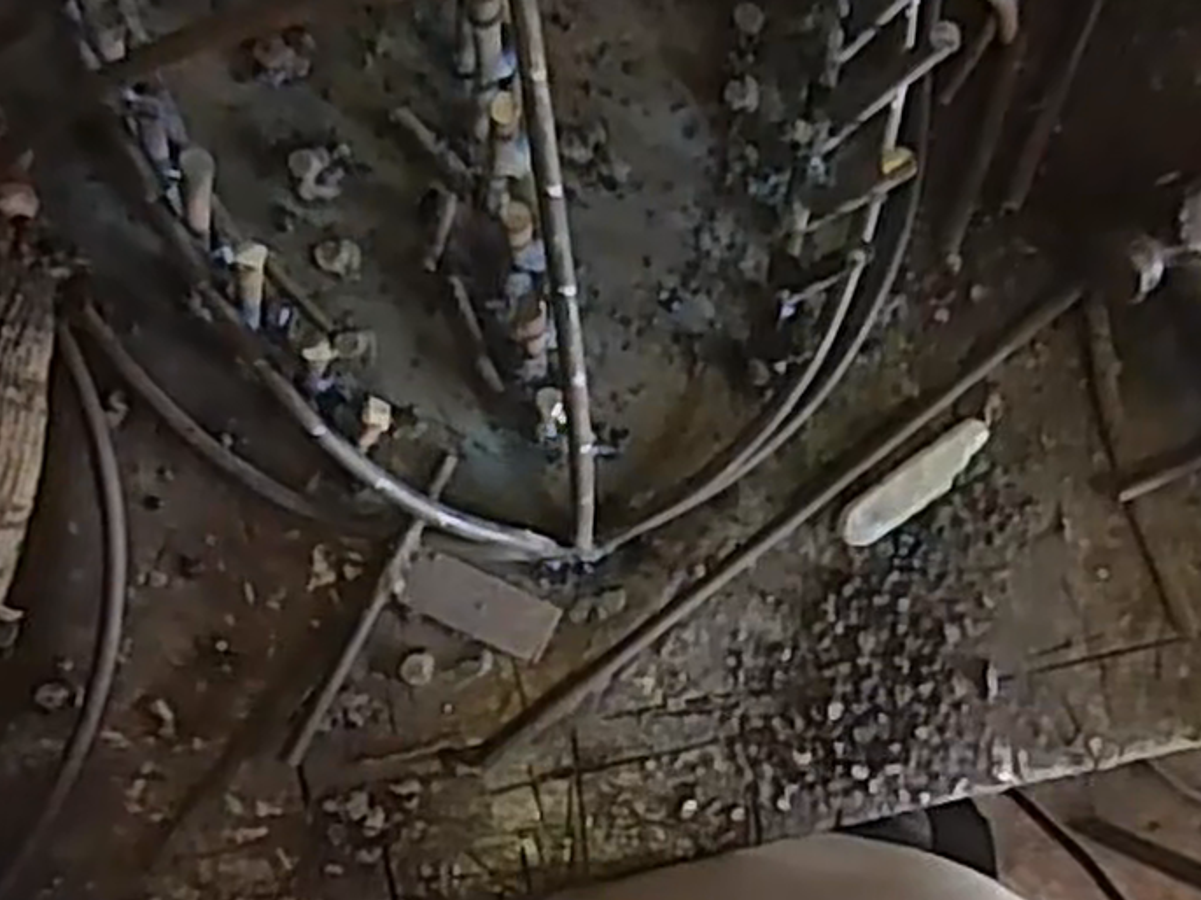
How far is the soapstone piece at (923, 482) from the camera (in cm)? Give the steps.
Edge pixels: (839, 537), (990, 428)
Real span ≈ 5.0 cm
Span in pixels = sqrt((990 - 839)^2 + (537 - 428)^2) = 186 px
Focal length ≈ 1330 px
Distance = focal length * real span / span in pixels = 1330 * 5.0 / 186 = 35.8 cm
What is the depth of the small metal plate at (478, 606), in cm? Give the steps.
Edge pixels: (403, 569), (551, 639)
Real span ≈ 4.2 cm
Span in pixels = sqrt((551 - 403)^2 + (639 - 569)^2) = 164 px
Distance = focal length * real span / span in pixels = 1330 * 4.2 / 164 = 34.1 cm
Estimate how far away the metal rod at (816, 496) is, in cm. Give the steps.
Edge pixels: (479, 763), (1084, 288)
Real span ≈ 20.6 cm
Span in pixels = sqrt((1084 - 479)^2 + (763 - 288)^2) = 769 px
Distance = focal length * real span / span in pixels = 1330 * 20.6 / 769 = 35.6 cm
